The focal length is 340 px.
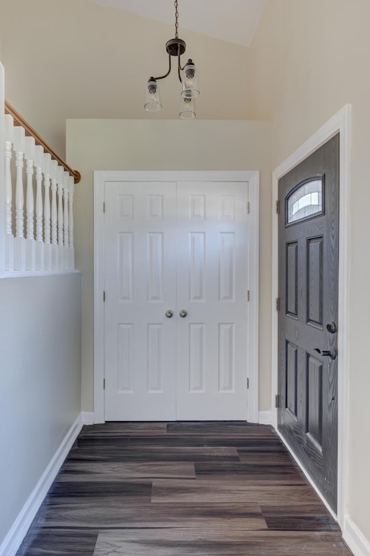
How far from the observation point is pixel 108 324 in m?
2.78

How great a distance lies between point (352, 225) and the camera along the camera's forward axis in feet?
5.23

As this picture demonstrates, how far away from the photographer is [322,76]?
71.3 inches

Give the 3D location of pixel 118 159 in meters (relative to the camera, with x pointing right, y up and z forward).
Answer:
(-0.53, 0.95, 2.70)

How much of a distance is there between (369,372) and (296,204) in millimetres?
1202

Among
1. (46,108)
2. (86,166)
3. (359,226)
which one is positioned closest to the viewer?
(359,226)

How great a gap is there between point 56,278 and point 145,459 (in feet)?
4.34

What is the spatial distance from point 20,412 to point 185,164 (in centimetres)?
205

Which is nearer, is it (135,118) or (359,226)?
(359,226)

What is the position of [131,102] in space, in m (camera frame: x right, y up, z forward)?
(-0.52, 1.70, 3.24)

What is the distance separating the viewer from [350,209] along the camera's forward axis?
5.25ft

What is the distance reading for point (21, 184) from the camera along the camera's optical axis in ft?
5.51

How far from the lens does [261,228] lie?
9.08 ft

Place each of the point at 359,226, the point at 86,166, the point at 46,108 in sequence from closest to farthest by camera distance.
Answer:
1. the point at 359,226
2. the point at 86,166
3. the point at 46,108

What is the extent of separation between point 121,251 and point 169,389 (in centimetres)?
119

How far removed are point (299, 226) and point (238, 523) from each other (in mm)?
1691

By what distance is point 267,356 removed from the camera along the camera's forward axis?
2821 millimetres

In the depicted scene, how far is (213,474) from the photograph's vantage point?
2160 millimetres

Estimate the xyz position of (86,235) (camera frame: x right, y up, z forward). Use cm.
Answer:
(-79, 35, 275)

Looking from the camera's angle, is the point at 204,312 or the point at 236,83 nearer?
the point at 204,312

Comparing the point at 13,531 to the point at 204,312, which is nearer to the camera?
the point at 13,531

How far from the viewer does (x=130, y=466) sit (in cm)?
223

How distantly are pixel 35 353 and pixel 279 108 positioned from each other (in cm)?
232
